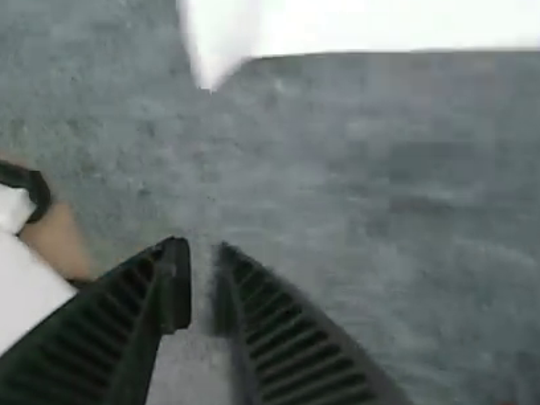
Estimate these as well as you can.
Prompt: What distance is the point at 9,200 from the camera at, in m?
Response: approx. 0.21 m

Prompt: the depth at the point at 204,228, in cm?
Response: approx. 21 cm

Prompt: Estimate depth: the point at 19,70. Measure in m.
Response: approx. 0.18 m

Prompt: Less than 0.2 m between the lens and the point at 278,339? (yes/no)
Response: yes

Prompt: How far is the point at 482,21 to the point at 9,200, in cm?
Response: approx. 16 cm

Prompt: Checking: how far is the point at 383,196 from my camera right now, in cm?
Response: approx. 19 cm

